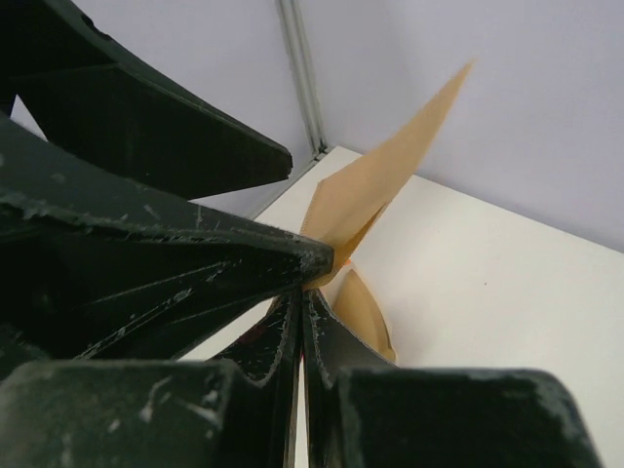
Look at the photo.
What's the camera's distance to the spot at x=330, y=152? 34.7 in
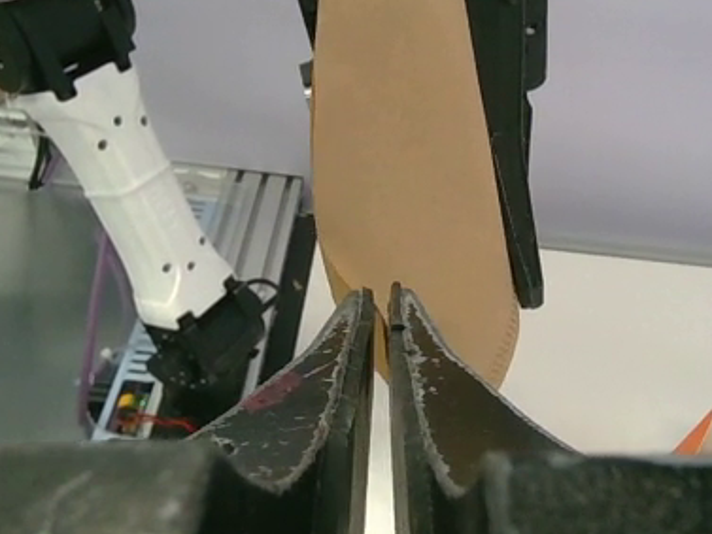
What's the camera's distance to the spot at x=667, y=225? 35.4 in
